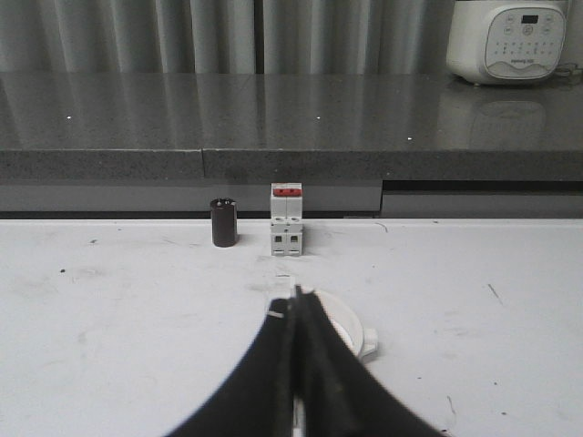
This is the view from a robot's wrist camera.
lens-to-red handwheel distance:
No red handwheel visible.
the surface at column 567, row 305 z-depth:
43.0 centimeters.
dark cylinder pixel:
column 222, row 222
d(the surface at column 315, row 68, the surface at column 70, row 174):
64.8 centimeters.
